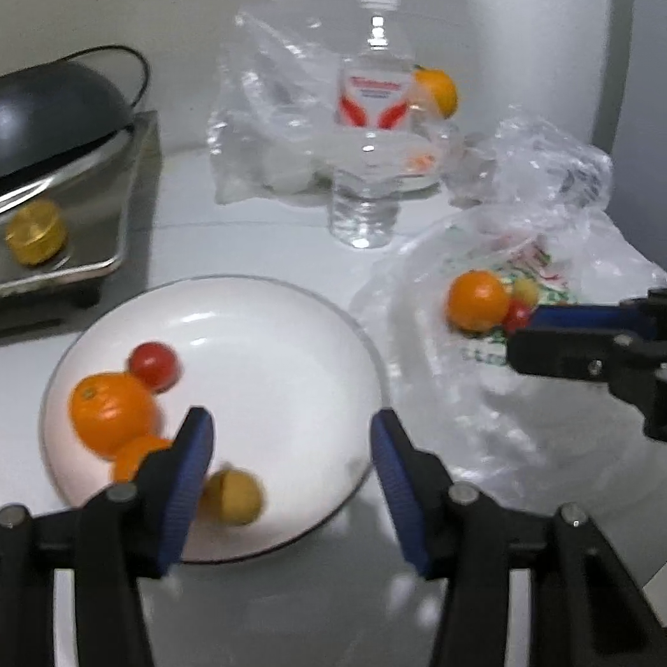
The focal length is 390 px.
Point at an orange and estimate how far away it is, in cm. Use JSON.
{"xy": [112, 408], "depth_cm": 16.1}
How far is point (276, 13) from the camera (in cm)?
33.8
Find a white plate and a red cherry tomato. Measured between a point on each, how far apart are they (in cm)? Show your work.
White plate: pixel (285, 373), depth ≈ 22.3 cm
Red cherry tomato: pixel (151, 362), depth ≈ 20.1 cm
Gap in the image plane ≈ 7.3 cm
Depth gap = 22.3 - 20.1 = 2.2 cm
Total distance = √(gap in the image plane² + depth gap²) = √(7.3² + 2.2²) = 7.6 cm
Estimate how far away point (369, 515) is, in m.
0.165
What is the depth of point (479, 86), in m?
0.582
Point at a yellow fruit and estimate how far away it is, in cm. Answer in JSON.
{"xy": [232, 494], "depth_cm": 14.7}
